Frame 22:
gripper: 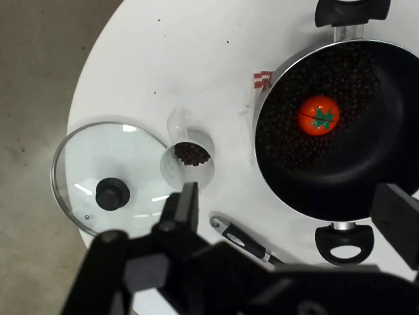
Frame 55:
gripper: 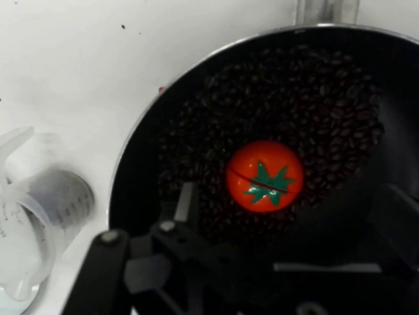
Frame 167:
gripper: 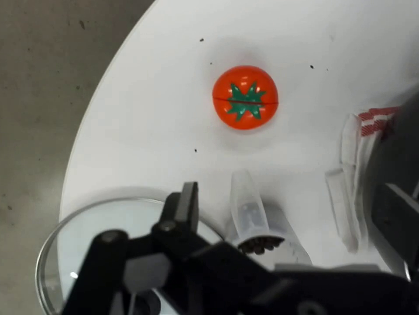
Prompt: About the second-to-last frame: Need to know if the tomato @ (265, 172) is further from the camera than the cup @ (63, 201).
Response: no

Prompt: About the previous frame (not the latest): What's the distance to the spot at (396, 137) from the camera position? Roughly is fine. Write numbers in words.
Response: twenty-five centimetres

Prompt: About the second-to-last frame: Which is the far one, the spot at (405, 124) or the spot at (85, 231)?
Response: the spot at (85, 231)

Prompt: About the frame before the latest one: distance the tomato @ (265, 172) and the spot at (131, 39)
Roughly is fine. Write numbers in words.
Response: sixteen centimetres

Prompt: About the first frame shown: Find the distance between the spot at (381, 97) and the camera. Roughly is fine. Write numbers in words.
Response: forty-seven centimetres

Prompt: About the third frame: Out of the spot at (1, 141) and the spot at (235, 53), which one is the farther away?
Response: the spot at (1, 141)

